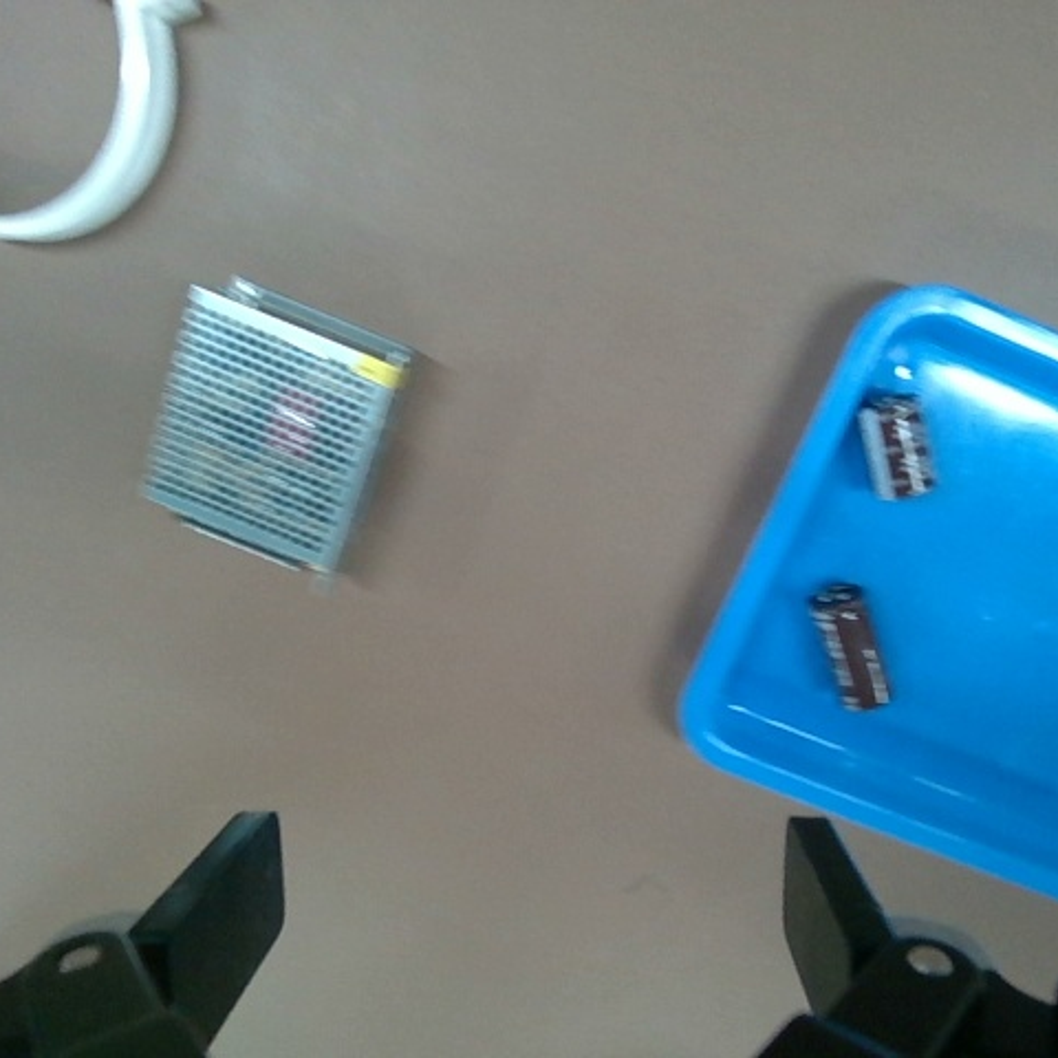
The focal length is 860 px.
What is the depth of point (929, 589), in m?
0.447
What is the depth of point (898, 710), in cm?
46.6
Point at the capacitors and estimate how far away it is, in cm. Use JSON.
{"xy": [849, 644], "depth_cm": 42.9}
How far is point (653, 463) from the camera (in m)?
0.441
